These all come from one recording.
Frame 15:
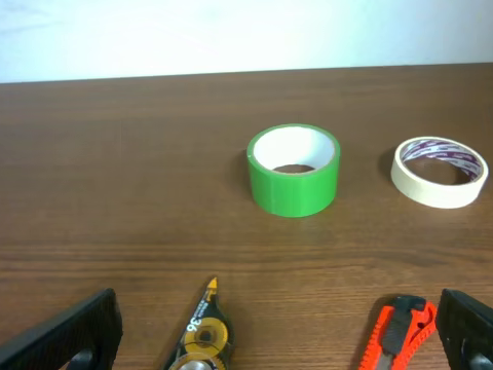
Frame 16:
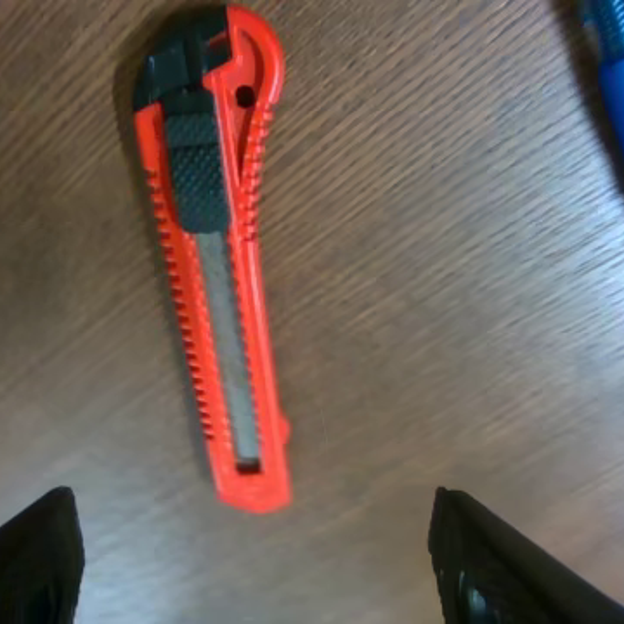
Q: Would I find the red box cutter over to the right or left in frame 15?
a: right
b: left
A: a
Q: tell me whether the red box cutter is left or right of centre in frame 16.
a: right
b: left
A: b
